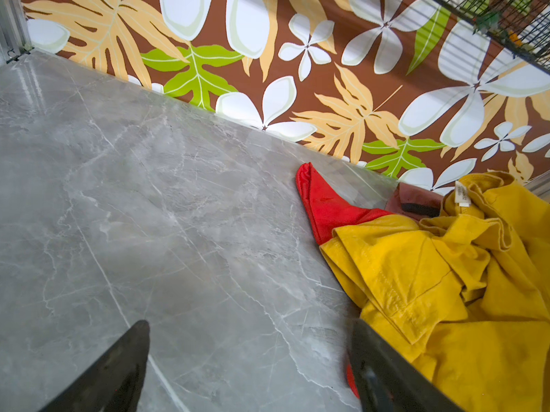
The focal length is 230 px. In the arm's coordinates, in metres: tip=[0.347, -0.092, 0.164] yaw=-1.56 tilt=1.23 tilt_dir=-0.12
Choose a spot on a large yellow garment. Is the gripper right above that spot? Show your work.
Large yellow garment: pixel (462, 284)
Spot straight below the gripper: (185, 387)
Error right in the picture ≈ 0.280 m
Error up in the picture ≈ 0.085 m
Picture right, in the arm's axes = (cos(yaw), sin(yaw)) = (cos(-1.56), sin(-1.56)) = (0.011, -1.000)
Picture up, in the arm's axes = (-sin(yaw), cos(yaw)) = (1.000, 0.011)
Move = error right × picture right + error up × picture up = 0.280 × (0.011, -1.000) + 0.085 × (1.000, 0.011) = (0.088, -0.279) m
Goal = tip + move = (0.347, -0.092) + (0.088, -0.279) = (0.435, -0.371) m
Length of the move = √(0.088² + (-0.279)²) = 0.293 m
Lined up (within 0.02 m)? 0.293 ≥ 0.02, so no
